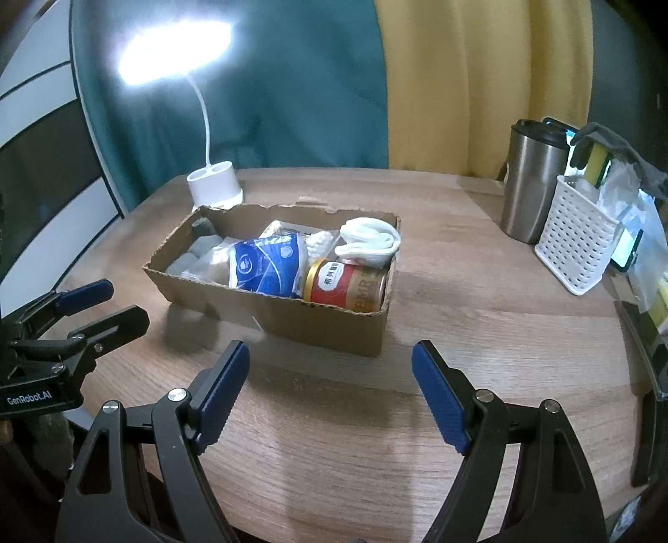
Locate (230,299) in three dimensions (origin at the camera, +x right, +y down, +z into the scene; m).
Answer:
(-0.086, 0.022, 0.204)

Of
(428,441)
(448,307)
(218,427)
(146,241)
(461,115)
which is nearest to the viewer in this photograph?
(218,427)

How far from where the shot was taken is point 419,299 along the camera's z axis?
252 mm

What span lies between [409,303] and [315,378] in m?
0.119

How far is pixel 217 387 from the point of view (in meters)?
0.078

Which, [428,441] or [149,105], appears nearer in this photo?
[428,441]

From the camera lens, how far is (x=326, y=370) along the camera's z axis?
208 mm

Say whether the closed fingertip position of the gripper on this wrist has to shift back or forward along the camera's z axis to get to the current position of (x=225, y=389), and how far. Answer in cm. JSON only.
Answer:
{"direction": "back", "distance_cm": 4.6}

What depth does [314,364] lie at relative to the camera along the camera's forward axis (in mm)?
213

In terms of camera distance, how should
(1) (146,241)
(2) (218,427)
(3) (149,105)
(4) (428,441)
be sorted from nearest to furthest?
1. (2) (218,427)
2. (4) (428,441)
3. (1) (146,241)
4. (3) (149,105)

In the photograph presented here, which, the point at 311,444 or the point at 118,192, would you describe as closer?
the point at 311,444

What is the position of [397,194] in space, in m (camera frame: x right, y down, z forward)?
(0.111, -0.133, 0.415)

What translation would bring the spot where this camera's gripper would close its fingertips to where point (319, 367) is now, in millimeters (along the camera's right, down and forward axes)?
(-12, 45, 81)

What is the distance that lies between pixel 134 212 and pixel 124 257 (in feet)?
0.702

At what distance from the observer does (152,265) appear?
24.0cm

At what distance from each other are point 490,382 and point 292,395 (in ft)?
0.560

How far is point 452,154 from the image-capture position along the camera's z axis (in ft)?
1.408

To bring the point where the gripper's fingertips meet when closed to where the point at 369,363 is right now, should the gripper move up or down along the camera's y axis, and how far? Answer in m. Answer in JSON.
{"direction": "down", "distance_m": 0.041}

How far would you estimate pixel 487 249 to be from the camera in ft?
0.963

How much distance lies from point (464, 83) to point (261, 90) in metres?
0.385

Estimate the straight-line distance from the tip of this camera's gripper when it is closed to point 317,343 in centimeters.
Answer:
9.2

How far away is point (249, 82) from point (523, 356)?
0.622m

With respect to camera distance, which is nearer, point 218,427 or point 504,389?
point 218,427

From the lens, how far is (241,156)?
55.0 cm

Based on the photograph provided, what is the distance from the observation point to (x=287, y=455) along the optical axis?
156 mm

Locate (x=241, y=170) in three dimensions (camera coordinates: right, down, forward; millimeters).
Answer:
(-224, -254, 574)

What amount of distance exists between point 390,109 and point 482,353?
1.397 feet
